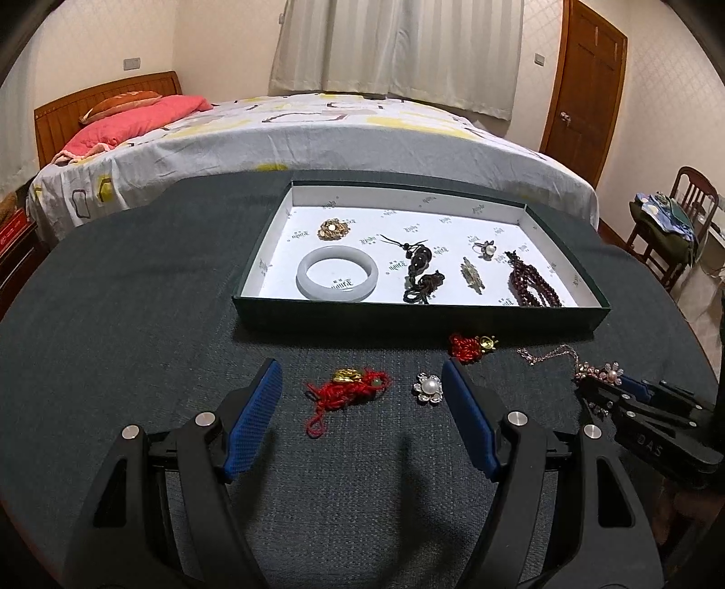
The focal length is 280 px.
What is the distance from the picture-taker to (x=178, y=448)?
0.055 m

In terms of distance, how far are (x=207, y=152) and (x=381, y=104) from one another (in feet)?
3.175

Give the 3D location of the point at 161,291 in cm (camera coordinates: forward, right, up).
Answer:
(21.0, -18.7, 0.1)

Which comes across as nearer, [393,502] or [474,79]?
[393,502]

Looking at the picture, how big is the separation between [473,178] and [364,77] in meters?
1.438

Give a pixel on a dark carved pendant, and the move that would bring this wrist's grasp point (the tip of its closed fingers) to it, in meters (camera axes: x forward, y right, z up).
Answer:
[425, 280], offset (0.103, 0.053, 0.045)

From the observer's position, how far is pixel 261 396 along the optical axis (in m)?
0.090

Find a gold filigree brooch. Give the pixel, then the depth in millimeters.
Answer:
(334, 229), 284 millimeters

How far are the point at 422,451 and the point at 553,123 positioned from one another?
2450 mm

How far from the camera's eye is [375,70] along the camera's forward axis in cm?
134.5

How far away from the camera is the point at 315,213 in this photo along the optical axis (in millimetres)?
324

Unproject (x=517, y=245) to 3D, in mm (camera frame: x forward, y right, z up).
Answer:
(312, 195, 60)

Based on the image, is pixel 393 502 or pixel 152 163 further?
pixel 152 163

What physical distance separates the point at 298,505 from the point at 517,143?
2361 millimetres

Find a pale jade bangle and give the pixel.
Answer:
(337, 279)

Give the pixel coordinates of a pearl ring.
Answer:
(486, 248)

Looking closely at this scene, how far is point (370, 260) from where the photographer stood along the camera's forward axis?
0.247m

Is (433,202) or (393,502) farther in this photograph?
(433,202)

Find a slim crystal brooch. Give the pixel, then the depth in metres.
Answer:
(472, 275), 0.249 metres

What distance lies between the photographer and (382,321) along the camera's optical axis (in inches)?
7.12

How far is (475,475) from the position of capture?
0.413ft

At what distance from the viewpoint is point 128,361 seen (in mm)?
153

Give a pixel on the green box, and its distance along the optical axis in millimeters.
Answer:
[408, 317], 179 millimeters
